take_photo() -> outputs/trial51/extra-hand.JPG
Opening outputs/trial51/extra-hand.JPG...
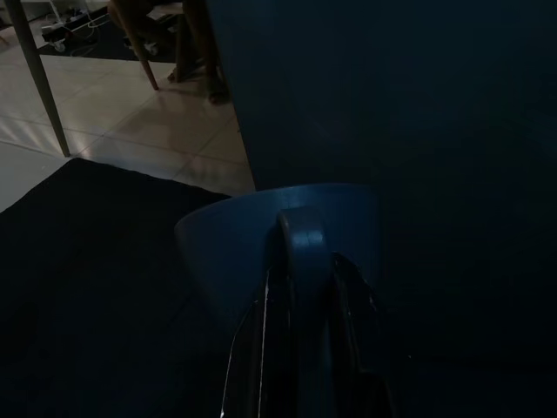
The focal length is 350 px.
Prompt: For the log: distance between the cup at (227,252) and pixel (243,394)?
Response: I'd say 5.7 centimetres.

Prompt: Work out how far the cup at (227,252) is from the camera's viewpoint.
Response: Roughly 12.1 centimetres.

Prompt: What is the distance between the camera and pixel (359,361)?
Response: Roughly 7.1 centimetres.

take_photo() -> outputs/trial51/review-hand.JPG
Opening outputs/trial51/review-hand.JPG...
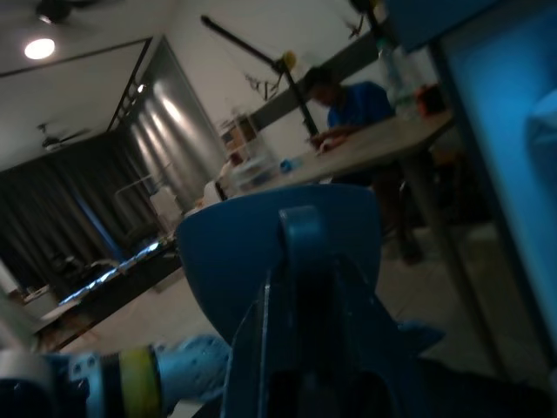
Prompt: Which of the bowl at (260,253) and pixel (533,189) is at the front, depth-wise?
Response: The bowl at (260,253).

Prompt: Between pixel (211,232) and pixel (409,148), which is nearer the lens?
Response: Looks like pixel (211,232).

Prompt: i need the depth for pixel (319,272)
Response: Around 8.8 centimetres.

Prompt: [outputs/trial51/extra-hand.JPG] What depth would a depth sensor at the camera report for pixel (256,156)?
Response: About 38.2 centimetres from the camera.

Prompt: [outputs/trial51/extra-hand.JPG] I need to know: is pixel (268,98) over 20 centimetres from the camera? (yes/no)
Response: Yes

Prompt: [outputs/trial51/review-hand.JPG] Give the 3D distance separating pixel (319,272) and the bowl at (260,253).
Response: Close to 2.5 centimetres.

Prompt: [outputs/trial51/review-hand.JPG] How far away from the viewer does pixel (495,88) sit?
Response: It's 48.4 centimetres away.

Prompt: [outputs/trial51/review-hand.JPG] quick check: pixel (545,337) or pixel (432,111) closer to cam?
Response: Looks like pixel (545,337).

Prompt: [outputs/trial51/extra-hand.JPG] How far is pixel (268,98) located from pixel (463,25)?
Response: Looks like 16.4 centimetres.

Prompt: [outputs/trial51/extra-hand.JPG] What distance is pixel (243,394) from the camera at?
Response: Looks like 6.8 centimetres.

